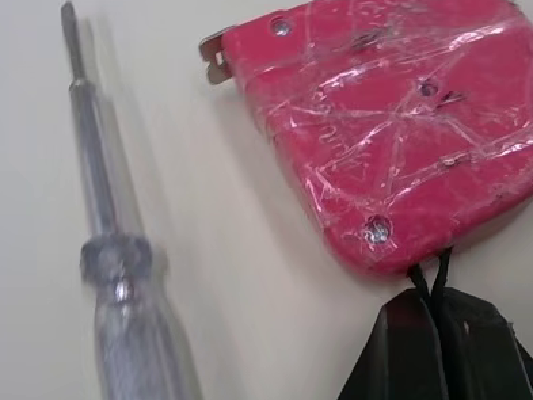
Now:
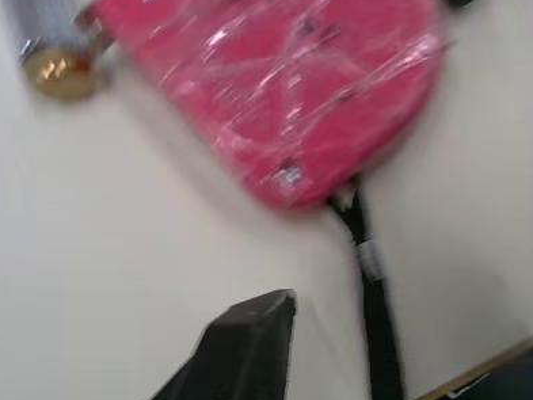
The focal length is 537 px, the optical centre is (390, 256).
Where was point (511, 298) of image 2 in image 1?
out of view
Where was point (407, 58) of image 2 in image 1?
moved
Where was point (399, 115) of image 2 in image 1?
moved
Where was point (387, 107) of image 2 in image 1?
moved
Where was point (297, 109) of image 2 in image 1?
moved
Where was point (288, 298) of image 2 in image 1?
on the gripper
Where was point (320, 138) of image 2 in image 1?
moved
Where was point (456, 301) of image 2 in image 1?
out of view
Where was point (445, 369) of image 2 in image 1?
out of view
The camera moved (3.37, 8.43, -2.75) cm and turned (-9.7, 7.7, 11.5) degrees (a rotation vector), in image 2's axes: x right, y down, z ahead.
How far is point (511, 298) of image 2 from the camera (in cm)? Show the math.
Same point in image 1: out of view, so can't triangulate
Estimated depth ~ 11.6 cm
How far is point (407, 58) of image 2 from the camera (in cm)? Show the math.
Same point in image 1: it moved, so can't triangulate
Estimated depth ~ 11.7 cm
